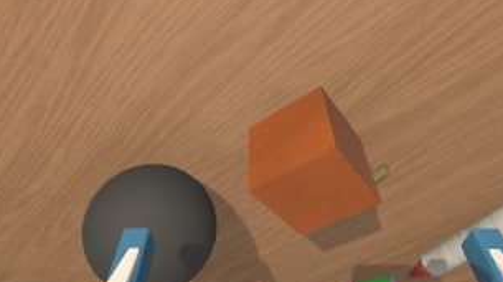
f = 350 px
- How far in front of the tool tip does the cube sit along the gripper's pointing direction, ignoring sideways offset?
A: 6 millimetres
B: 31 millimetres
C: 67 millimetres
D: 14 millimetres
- B
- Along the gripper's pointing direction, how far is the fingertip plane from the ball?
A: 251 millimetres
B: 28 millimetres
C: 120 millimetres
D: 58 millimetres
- B
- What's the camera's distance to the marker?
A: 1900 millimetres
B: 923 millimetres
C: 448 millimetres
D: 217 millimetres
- D
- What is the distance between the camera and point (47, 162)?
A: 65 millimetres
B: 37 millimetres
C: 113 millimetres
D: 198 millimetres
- D
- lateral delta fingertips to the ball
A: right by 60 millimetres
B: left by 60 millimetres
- B
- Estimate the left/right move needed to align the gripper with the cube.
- Right by 3 millimetres
